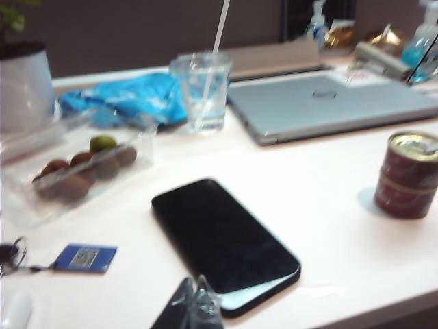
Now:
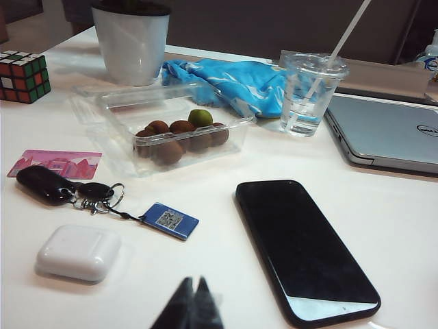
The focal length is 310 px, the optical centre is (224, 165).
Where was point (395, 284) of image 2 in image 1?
[313, 243]
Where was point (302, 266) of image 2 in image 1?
[225, 257]
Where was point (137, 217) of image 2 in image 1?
[48, 266]
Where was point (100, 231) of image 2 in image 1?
[4, 295]
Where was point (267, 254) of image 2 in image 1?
[189, 257]
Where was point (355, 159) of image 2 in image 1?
[262, 139]
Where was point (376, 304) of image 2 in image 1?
[297, 269]
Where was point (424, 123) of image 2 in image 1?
[319, 89]
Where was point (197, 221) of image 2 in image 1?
[115, 248]
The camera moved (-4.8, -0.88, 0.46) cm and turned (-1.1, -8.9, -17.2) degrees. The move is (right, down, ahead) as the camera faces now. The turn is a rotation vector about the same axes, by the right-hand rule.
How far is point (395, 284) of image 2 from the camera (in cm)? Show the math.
In image 1: (313, 243)
Lens distortion: small
Corrected for the turn = (313, 243) rotated by (1.1, 8.9, 17.2) degrees = (338, 272)
Disparity in x = 338 − 395 = -57 px
Pixels from centre = 338 − 224 = 114 px
Depth = (focal length × move right − pixels from centre × move ahead) / disparity = (310 × (-4.8) − 114 × 0.46) / (-57) = (-1488 − 52.44) / (-57) = -1540.44 / (-57) = 27.0 cm
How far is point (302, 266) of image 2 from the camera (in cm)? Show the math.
In image 1: (225, 257)
Lens distortion: small
Corrected for the turn = (225, 257) rotated by (1.1, 8.9, 17.2) degrees = (246, 255)
Disparity in x = 246 − 302 = -56 px
Pixels from centre = 246 − 224 = 22 px
Depth = (focal length × move right − pixels from centre × move ahead) / disparity = (310 × (-4.8) − 22 × 0.46) / (-56) = (-1488 − 10.12) / (-56) = -1498.12 / (-56) = 26.8 cm
